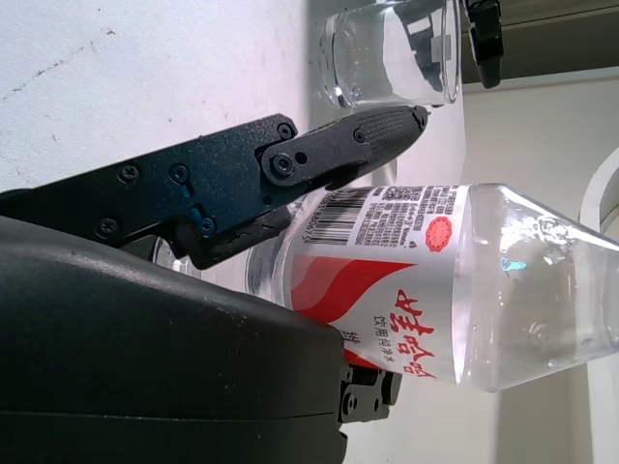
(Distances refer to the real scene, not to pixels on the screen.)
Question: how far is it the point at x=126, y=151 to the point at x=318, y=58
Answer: ~16.1 centimetres

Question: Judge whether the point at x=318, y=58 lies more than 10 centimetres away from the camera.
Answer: Yes

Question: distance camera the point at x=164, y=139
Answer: ~15.3 centimetres

